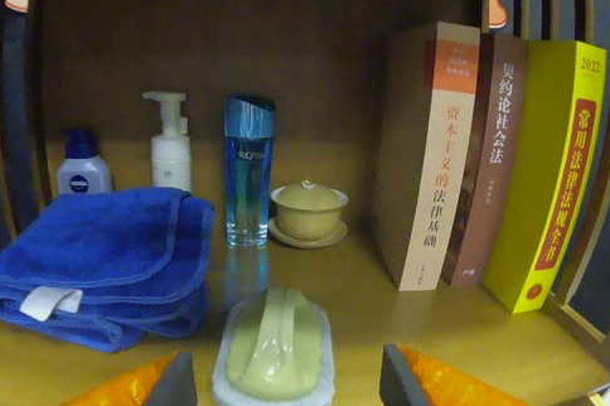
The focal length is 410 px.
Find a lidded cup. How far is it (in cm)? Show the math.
Position in the image: (309, 213)
Opposite edges: (274, 213), (343, 216)
Apparent size = √((343 - 274)² + (216 - 213)²) = 69 px
Physical size ≈ 7.2 cm
Distance = focal length × physical size / apparent size = 410 × 7.2 / 69 = 42.8 cm
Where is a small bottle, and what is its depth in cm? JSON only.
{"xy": [83, 167], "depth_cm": 41.6}
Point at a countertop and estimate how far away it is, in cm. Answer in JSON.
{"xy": [473, 343], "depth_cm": 28.6}
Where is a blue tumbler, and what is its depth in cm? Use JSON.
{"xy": [246, 167], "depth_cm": 42.1}
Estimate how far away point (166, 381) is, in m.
0.119
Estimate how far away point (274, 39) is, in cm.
43.4
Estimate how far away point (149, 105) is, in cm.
44.2
